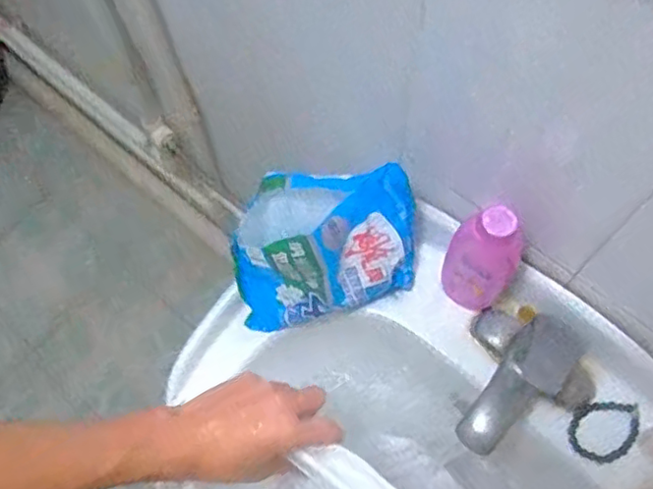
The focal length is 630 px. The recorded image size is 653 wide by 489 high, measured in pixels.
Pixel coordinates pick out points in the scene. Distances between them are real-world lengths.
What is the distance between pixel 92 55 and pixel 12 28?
175 mm

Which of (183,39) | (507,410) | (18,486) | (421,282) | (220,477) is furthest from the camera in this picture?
(183,39)

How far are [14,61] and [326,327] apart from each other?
1096mm

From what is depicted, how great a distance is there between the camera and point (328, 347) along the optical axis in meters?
0.715

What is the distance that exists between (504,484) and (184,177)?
913 millimetres

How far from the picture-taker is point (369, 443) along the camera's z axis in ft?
2.248

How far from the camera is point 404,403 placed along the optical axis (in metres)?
0.700

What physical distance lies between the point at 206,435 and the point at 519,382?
0.906ft

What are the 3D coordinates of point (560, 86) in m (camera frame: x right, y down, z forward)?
(0.377, -0.255, 1.011)

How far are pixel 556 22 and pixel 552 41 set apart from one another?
29 mm

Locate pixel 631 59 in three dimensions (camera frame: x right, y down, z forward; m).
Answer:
(0.460, -0.280, 0.945)

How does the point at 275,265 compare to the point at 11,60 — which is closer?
the point at 275,265

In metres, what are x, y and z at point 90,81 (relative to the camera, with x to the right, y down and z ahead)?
(-0.505, -0.349, 1.343)

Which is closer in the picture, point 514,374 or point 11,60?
point 514,374

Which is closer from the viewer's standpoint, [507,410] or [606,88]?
[507,410]

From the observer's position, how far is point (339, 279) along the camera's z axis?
59.9 centimetres

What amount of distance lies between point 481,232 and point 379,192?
10.3 centimetres

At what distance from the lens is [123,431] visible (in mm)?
435

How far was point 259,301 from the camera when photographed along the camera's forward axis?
627 millimetres

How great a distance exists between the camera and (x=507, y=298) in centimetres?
62.7

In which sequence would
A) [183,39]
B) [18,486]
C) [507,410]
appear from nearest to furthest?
[18,486], [507,410], [183,39]

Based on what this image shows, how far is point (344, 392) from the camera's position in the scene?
70.3 centimetres

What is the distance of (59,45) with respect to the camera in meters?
1.270
